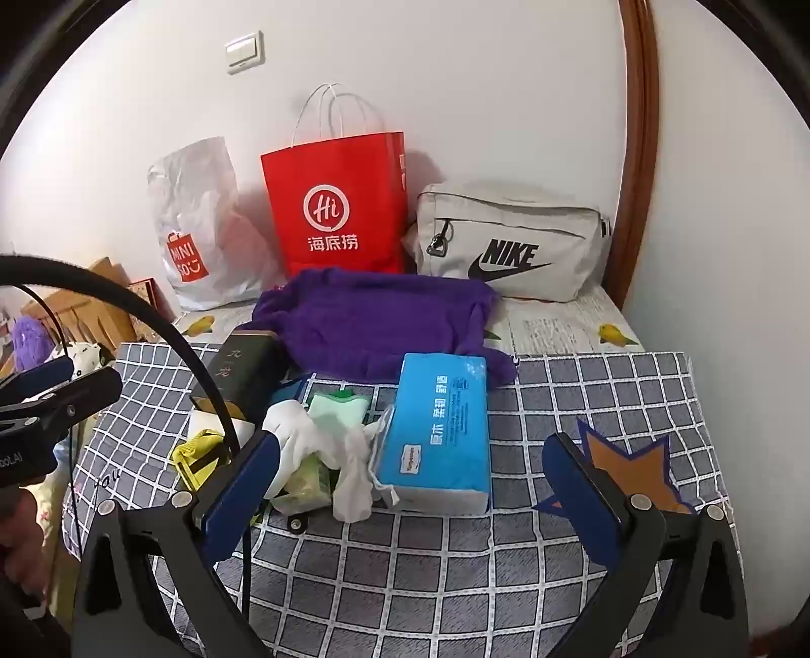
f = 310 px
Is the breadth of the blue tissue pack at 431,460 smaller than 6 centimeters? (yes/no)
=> No
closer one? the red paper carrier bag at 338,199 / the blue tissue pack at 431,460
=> The blue tissue pack
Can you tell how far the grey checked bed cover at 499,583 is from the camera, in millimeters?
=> Roughly 185 millimeters
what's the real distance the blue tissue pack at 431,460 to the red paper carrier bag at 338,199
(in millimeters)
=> Roughly 422 millimeters
